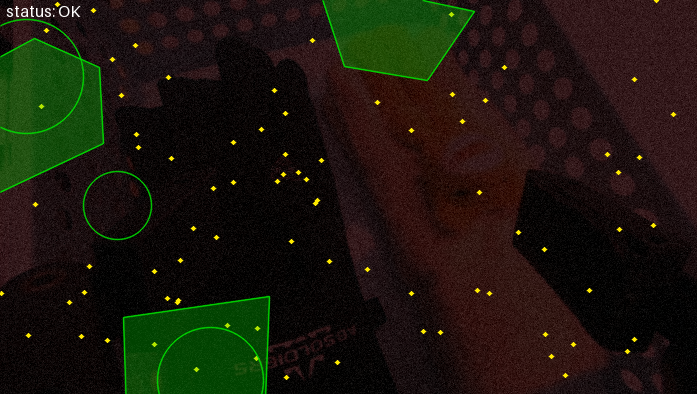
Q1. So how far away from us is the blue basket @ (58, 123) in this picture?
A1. approx. 13.5cm

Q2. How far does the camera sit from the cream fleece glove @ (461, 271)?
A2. approx. 14.3cm

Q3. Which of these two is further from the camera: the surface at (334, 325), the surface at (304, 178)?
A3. the surface at (304, 178)

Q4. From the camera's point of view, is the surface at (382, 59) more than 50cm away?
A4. no

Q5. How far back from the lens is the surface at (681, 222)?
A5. approx. 11.7cm

